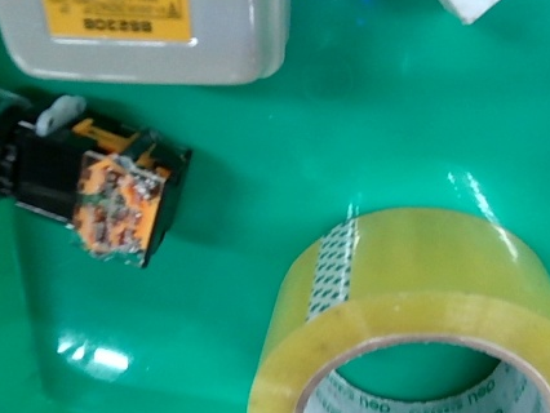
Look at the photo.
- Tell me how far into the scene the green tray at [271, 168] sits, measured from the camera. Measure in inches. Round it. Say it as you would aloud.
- seven inches
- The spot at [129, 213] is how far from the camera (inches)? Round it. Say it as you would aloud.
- six inches
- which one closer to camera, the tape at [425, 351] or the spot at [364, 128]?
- the spot at [364, 128]
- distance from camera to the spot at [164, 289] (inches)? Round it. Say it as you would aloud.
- eight inches
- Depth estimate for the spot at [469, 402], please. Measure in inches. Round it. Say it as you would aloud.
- eight inches
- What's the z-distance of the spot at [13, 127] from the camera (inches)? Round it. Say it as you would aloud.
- six inches
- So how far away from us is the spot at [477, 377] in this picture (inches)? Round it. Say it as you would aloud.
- eight inches
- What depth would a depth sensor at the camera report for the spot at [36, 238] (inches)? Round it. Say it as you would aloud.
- eight inches
